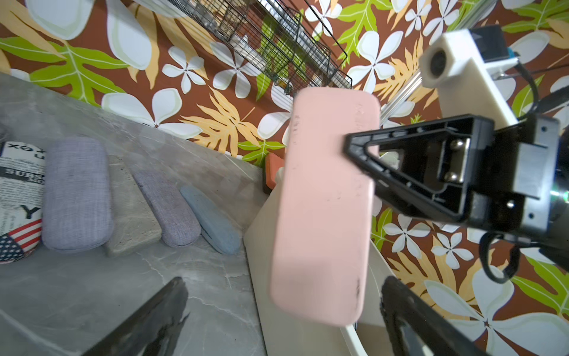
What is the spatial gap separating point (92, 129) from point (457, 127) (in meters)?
0.559

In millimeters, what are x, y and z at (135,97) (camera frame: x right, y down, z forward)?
(-363, -179, 489)

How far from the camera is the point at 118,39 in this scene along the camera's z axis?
0.413 meters

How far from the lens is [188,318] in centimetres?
28.0

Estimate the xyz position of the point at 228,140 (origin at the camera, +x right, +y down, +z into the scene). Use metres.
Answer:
(-0.182, -0.110, 0.667)

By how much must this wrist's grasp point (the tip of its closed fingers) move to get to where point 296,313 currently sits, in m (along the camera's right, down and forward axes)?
(0.009, 0.036, 0.038)

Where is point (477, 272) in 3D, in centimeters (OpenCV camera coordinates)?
(54.3, 25.3, 55.6)

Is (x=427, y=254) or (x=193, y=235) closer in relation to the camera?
(x=193, y=235)

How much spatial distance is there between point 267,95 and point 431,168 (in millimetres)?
551

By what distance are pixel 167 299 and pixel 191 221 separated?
0.981ft

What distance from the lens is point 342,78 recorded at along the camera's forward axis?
0.627 meters

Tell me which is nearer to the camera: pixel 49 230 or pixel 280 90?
pixel 49 230

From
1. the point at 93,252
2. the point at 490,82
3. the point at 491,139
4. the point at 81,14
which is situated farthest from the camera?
the point at 81,14

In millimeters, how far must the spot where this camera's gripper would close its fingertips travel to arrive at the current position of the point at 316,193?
68

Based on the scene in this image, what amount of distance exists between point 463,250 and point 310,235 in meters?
0.699

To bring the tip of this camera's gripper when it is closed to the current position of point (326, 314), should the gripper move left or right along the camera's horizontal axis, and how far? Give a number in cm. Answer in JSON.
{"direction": "right", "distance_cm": 2.9}

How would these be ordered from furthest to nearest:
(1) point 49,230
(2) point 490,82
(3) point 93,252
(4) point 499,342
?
(4) point 499,342, (3) point 93,252, (1) point 49,230, (2) point 490,82

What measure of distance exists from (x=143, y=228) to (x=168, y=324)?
0.267 meters

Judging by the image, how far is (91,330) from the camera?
217 mm

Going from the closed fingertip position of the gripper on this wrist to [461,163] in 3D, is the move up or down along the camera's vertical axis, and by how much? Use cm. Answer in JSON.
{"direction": "up", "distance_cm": 5.7}

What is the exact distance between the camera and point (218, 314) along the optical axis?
308 millimetres

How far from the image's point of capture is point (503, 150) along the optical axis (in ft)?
0.383

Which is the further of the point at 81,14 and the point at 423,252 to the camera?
the point at 423,252

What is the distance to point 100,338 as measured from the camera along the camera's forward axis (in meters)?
0.217

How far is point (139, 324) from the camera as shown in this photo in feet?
0.217

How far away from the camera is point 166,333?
0.081 metres

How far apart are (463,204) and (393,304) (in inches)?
3.05
